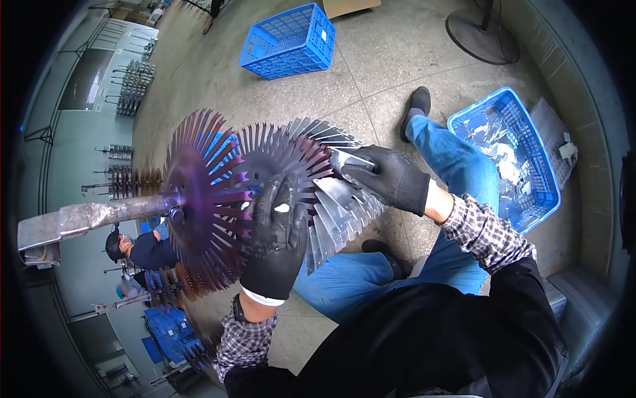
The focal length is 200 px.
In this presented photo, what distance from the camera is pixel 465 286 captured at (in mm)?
400

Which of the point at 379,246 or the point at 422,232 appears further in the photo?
the point at 379,246

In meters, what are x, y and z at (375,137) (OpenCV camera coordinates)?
(0.220, -0.297, 0.878)

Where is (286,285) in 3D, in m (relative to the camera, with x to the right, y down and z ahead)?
(-0.056, 0.113, 0.258)

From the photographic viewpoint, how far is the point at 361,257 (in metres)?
0.753

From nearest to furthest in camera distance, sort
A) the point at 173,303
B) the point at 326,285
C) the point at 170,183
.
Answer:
the point at 170,183 < the point at 326,285 < the point at 173,303

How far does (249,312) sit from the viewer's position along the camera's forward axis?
9.81 inches

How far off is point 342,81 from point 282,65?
0.332m

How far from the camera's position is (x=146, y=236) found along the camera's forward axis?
0.897 metres

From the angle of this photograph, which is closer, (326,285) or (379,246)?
(326,285)

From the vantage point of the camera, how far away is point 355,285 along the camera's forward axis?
61.2 centimetres

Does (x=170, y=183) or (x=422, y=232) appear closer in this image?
(x=170, y=183)

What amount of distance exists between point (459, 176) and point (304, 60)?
0.864 m

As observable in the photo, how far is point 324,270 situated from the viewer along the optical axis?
0.636 metres

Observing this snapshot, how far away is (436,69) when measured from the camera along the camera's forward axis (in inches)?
26.65

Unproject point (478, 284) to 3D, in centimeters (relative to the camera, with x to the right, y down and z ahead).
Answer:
(40.6, 22.0, 40.0)

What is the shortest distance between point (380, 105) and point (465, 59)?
19.70 inches

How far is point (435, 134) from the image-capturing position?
0.561 meters

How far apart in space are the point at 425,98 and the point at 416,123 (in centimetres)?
17.1

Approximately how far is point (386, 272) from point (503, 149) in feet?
2.203

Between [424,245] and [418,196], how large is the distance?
0.669m

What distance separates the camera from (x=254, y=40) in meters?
0.829

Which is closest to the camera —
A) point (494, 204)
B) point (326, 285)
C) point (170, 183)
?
point (170, 183)
